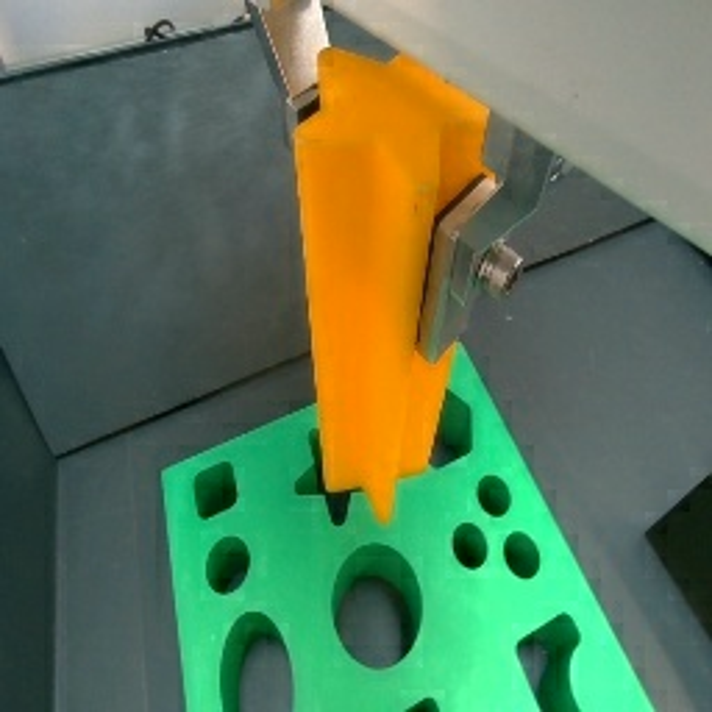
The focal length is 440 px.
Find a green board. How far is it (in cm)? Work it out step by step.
Pixel: (265, 599)
Endpoints: (174, 570), (558, 529)
Size in pixels = √((558 − 174)² + (570 − 529)²) = 386 px
Physical size ≈ 23.6 cm
Distance from the camera = focal length × physical size ÷ size in pixels = 440 × 23.6 ÷ 386 = 26.9 cm
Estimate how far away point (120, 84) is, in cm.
32.3
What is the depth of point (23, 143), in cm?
31.1
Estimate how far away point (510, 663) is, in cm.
23.5
